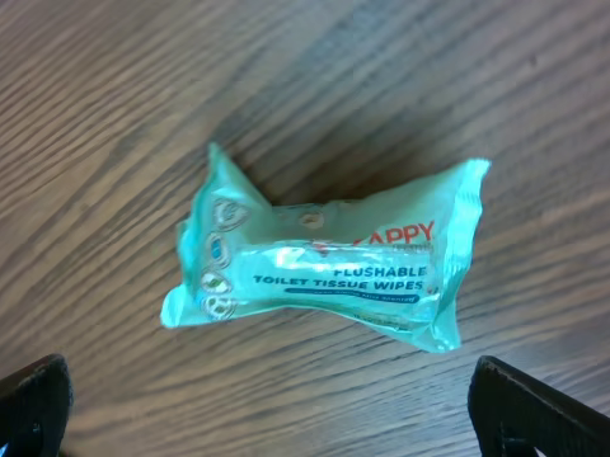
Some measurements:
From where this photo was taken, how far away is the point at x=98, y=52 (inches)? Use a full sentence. Along the camera's viewing axis, the point at x=98, y=52 is 7.3 in out.
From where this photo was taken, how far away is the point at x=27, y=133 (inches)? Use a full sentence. Along the camera's viewing axis, the point at x=27, y=133 is 7.8 in out.
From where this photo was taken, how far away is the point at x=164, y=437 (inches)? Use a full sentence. Along the camera's viewing axis, the point at x=164, y=437 is 9.1 in out.
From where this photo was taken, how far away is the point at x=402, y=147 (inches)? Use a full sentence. Along the camera's viewing axis, the point at x=402, y=147 is 7.2 in out.
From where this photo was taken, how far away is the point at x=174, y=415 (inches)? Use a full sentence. Along the camera's viewing axis, the point at x=174, y=415 is 9.0 in out.
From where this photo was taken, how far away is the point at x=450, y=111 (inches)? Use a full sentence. Along the camera's viewing axis, the point at x=450, y=111 is 7.0 in out.
